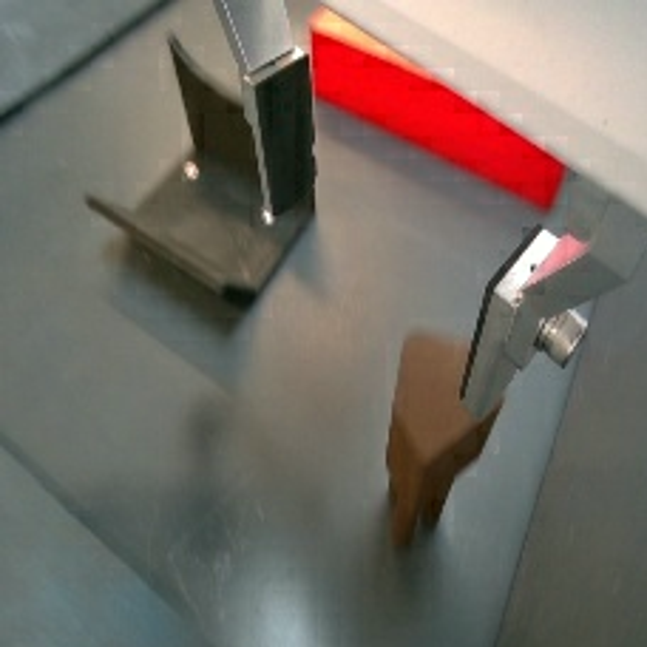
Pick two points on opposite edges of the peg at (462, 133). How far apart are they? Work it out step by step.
True size ≈ 22.5 cm
Edge pixels: (313, 47), (556, 187)
Size in pixels = sqrt((556 - 313)^2 + (187 - 47)^2) = 280 px
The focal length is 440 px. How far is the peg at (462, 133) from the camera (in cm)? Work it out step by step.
Depth = focal length * true size / size in pixels = 440 * 22.5 / 280 = 35.4 cm
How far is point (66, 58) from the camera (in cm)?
42.5
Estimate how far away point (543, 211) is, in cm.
35.5
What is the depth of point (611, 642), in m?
0.178
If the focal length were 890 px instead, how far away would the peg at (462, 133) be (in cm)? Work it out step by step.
Depth = focal length * true size / size in pixels = 890 * 22.5 / 280 = 71.5 cm
